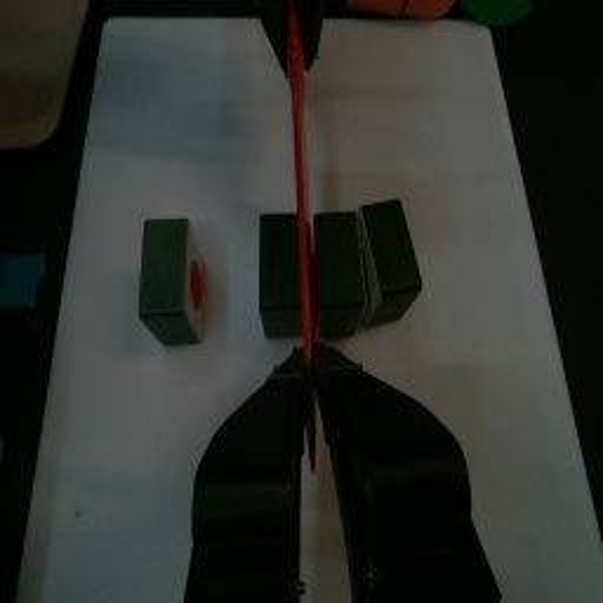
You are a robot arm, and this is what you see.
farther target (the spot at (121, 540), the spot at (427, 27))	spot at (427, 27)
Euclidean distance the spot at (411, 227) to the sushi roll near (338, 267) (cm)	6.8
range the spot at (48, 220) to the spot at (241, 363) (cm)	13.2
